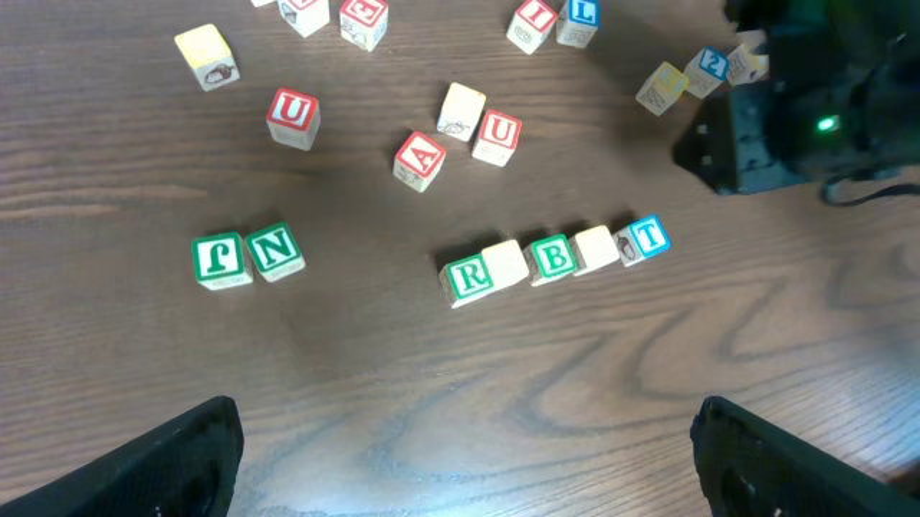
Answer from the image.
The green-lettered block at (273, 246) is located 25.9 cm from the end effector's fingertips.
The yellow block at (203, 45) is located 36.6 cm from the end effector's fingertips.
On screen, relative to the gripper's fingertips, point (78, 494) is lower.
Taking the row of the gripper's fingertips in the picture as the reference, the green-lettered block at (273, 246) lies above it.
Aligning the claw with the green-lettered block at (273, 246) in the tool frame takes 12.8 cm left and 6.0 cm down.
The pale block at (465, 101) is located 32.4 cm from the end effector's fingertips.
